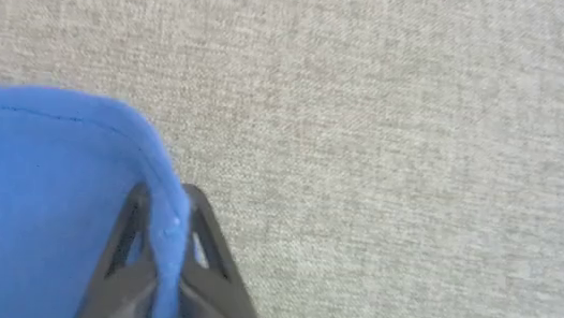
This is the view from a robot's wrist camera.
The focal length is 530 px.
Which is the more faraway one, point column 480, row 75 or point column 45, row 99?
point column 480, row 75
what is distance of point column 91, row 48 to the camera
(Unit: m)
0.128 m
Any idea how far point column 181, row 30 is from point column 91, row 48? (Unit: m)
0.024 m
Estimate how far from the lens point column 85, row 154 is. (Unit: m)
0.119 m
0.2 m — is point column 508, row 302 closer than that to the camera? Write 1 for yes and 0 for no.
1
